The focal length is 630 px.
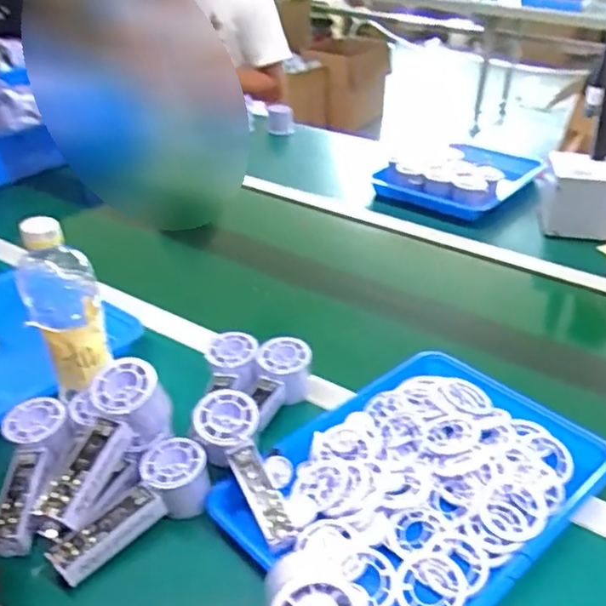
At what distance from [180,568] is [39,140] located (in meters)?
0.942

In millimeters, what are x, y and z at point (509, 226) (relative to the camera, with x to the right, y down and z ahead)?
(372, -134, 1122)

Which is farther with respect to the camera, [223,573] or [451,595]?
[223,573]

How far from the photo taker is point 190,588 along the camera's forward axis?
1.761 ft

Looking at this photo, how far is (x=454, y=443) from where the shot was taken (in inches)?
23.95

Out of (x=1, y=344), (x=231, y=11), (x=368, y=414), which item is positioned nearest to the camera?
(x=368, y=414)

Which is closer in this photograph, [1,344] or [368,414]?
[368,414]

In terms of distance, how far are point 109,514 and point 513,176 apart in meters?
1.001

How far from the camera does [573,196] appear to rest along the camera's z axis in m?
1.058

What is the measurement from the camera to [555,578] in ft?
1.790

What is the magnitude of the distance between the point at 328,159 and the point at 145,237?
0.532m

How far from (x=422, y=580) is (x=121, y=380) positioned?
0.316 metres

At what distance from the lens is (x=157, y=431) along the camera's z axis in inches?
23.12

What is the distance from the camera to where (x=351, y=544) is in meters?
0.524

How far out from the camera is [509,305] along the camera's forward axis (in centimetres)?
123.8

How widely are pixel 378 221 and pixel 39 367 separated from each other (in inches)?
25.18

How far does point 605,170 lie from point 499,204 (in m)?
0.195

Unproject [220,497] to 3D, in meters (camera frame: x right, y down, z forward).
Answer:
(-0.076, 0.181, 0.568)

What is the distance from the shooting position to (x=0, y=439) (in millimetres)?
651

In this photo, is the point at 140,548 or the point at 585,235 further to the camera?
the point at 585,235

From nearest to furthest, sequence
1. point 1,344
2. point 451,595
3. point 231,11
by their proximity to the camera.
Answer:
point 451,595 → point 1,344 → point 231,11

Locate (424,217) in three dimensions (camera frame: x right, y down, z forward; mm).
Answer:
(225, -153, 1164)

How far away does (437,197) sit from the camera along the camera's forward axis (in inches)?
44.60
